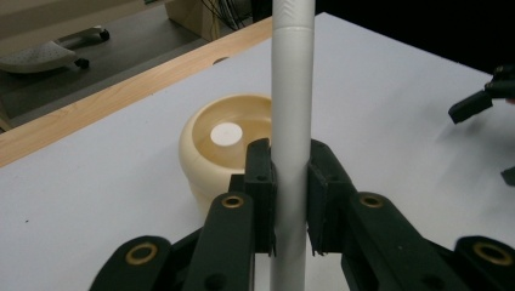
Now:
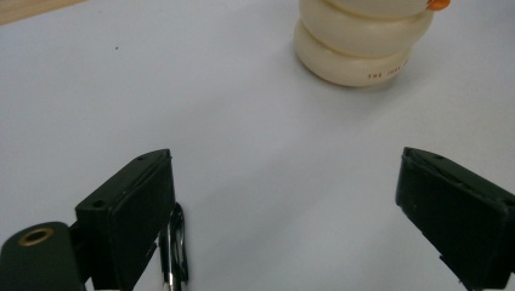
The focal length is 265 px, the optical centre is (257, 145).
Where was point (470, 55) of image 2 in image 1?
[365, 177]
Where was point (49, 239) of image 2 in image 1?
on the gripper
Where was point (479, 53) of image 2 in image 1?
[372, 174]
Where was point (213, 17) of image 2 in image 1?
[128, 168]
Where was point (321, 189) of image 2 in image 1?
out of view
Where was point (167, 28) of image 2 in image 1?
[82, 188]
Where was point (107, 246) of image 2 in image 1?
on the gripper
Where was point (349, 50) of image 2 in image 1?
hidden
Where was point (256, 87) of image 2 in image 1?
hidden
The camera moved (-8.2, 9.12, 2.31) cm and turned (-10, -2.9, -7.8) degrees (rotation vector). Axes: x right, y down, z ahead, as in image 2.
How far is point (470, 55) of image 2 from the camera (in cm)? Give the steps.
Same point in image 1: (365, 177)
Lens distortion: small
With the camera's turn undone = (365, 177) rotated by (10, 2.9, 7.8) degrees = (377, 146)
Shift in x = 377 - 470 = -93 px
Pixels from centre = 377 - 257 = 120 px
Depth = (focal length * move right - pixels from centre * move ahead) / shift = (265 * (-8.2) - 120 * 2.31) / (-93) = (-2173 - 277.2) / (-93) = -2450.2 / (-93) = 26.3 cm
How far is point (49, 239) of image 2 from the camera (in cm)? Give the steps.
Same point in image 1: it moves with the camera, so can't triangulate
Estimated depth ≈ 5.9 cm
